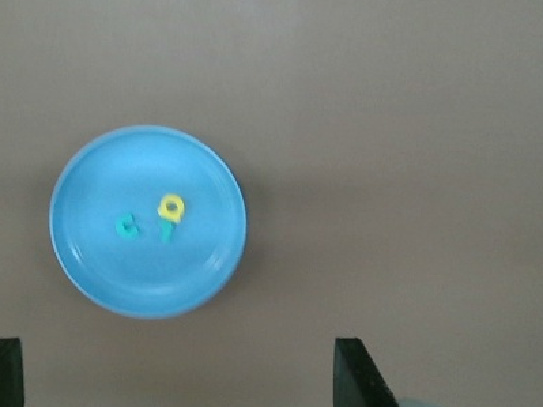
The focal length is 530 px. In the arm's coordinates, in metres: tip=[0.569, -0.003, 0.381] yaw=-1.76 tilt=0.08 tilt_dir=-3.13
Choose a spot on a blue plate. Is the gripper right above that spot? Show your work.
Blue plate: at (144, 264)
Going straight down, the gripper lands at: (197, 150)
Error right in the image: about -0.059 m
Error up in the image: about -0.123 m
Image right, in the arm's axes = (cos(yaw), sin(yaw)) = (cos(-1.76), sin(-1.76)) = (-0.188, -0.982)
Image up, in the arm's axes = (-sin(yaw), cos(yaw)) = (0.982, -0.188)
Move = error right * image right + error up * image up = -0.059 * (-0.188, -0.982) + (-0.123) * (0.982, -0.188) = (-0.110, 0.081) m
Goal = tip + move = (0.569, -0.003) + (-0.110, 0.081) = (0.459, 0.078) m
Distance to move = sqrt((-0.110)^2 + 0.081^2) = 0.137 m
Lined up (within 0.02 m)? 0.137 >= 0.02, so no
